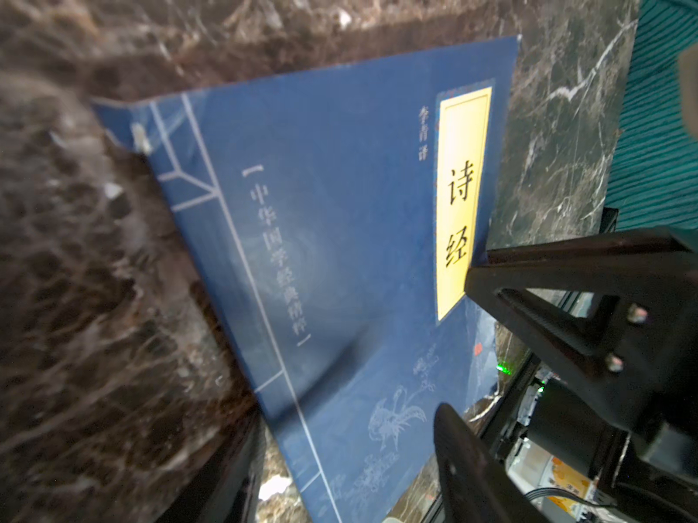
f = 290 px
Query: Give me the range from the camera to the point at (x=521, y=70).
A) 292 mm
B) 80 mm
C) 153 mm
D) 557 mm
Result: C) 153 mm
Query: Of the two, the point at (x=479, y=139) and the point at (x=25, y=494), which is closest to the camera?
A) the point at (x=479, y=139)
B) the point at (x=25, y=494)
Result: B) the point at (x=25, y=494)
Query: Which is the more distant of the point at (x=565, y=109) and the point at (x=242, y=320)?
A) the point at (x=565, y=109)
B) the point at (x=242, y=320)
Result: A) the point at (x=565, y=109)
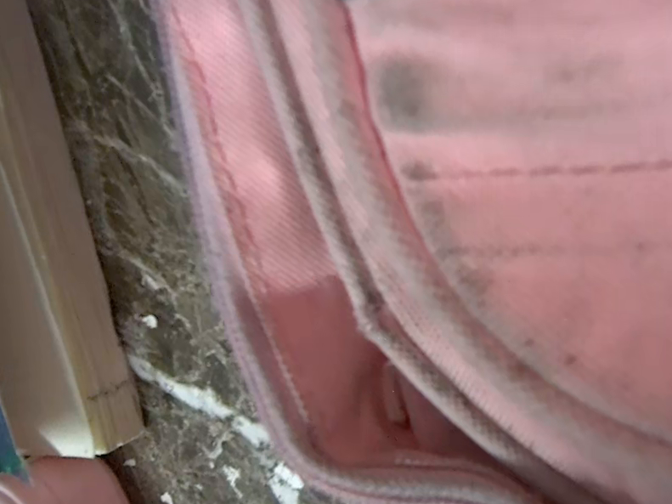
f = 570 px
Query: Give me the range from the camera to the point at (x=115, y=311).
A) 193 mm
B) 320 mm
C) 883 mm
D) 531 mm
Result: A) 193 mm
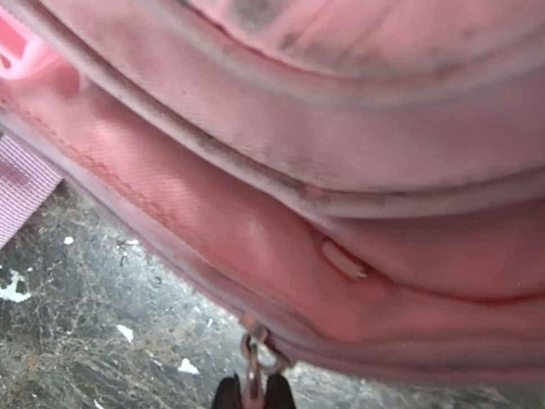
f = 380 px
Query: Give me the range from the camera to the point at (x=274, y=400).
A) 148 mm
B) 276 mm
C) 80 mm
D) 515 mm
Result: C) 80 mm
